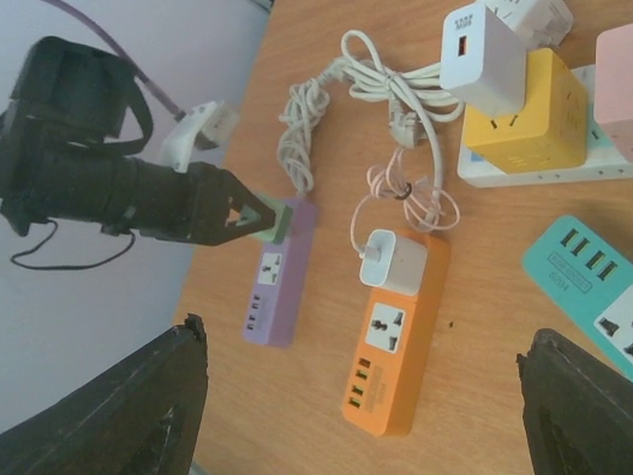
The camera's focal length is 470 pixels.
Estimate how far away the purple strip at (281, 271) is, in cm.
48.6
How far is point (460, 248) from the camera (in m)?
0.391
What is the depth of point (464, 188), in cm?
40.7
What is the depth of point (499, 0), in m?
0.375
